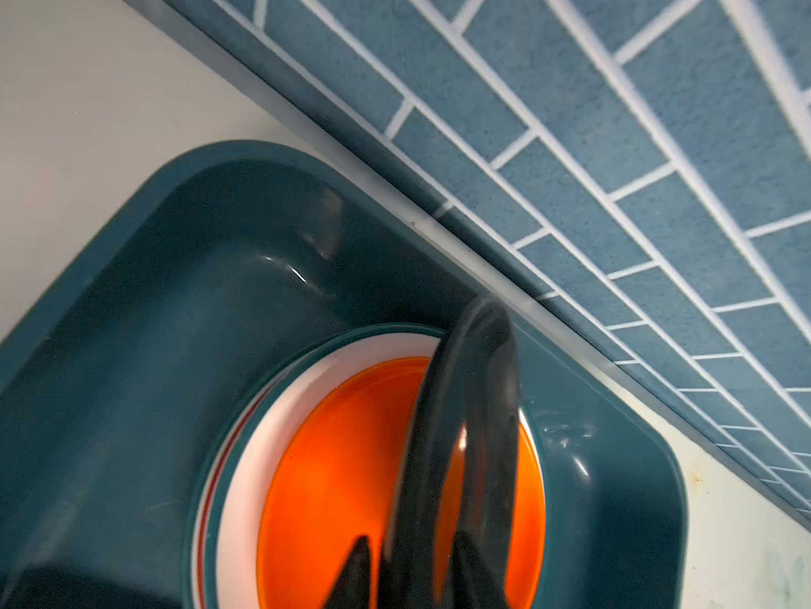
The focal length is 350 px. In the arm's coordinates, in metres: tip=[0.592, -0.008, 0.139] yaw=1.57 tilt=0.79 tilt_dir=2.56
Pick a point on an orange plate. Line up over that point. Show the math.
Orange plate: pixel (338, 469)
Spot straight below the gripper: (407, 549)
Gap right in the picture ≈ 0.002 m
Gap up in the picture ≈ 0.011 m
Picture right, in the arm's axes = (cos(yaw), sin(yaw)) = (cos(1.57), sin(1.57)) = (0.001, 1.000)
Picture up, in the arm's axes = (-sin(yaw), cos(yaw)) = (-1.000, 0.001)
Move = gap right · picture right + gap up · picture up = 0.002 · (0.001, 1.000) + 0.011 · (-1.000, 0.001) = (-0.011, 0.002) m
Target = tip + move = (0.592, -0.008) + (-0.011, 0.002) = (0.581, -0.006) m
Length of the move = √((-0.011)² + 0.002²) = 0.011 m
Already lined up (within 0.02 m)? 0.011 < 0.02, so yes
